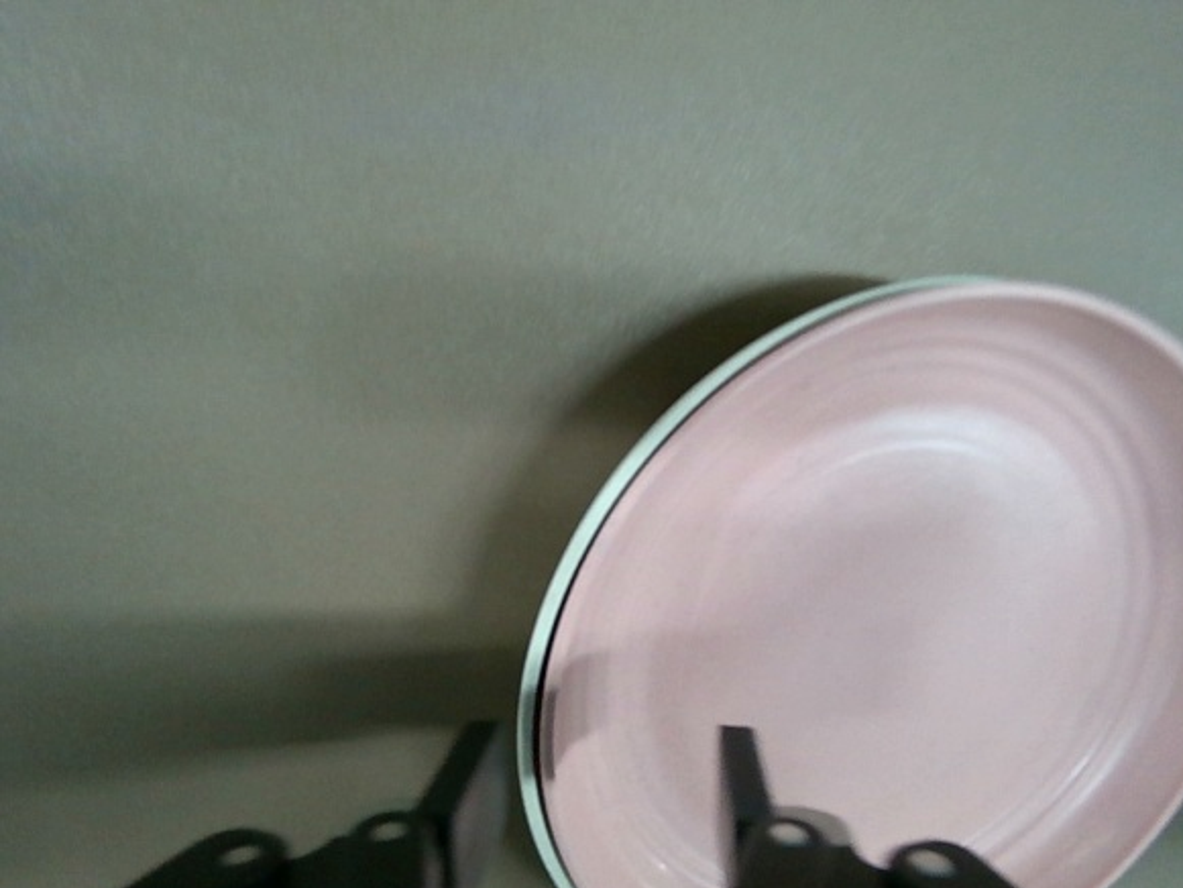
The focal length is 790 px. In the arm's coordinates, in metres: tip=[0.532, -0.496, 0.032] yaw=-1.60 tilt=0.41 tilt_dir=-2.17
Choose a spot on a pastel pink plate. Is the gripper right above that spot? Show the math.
Pastel pink plate: at (919, 630)
Going straight down, the gripper lands at: (591, 760)
Error right in the image ~ 0.081 m
Error up in the image ~ 0.019 m
Image right, in the arm's axes = (cos(yaw), sin(yaw)) = (cos(-1.60), sin(-1.60)) = (-0.029, -1.000)
Image up, in the arm's axes = (-sin(yaw), cos(yaw)) = (1.000, -0.029)
Move = error right * image right + error up * image up = 0.081 * (-0.029, -1.000) + 0.019 * (1.000, -0.029) = (0.017, -0.082) m
Goal = tip + move = (0.532, -0.496) + (0.017, -0.082) = (0.549, -0.578) m
Distance to move = sqrt(0.017**2 + (-0.082)**2) = 0.084 m
Lined up (within 0.02 m)? 0.084 >= 0.02, so no
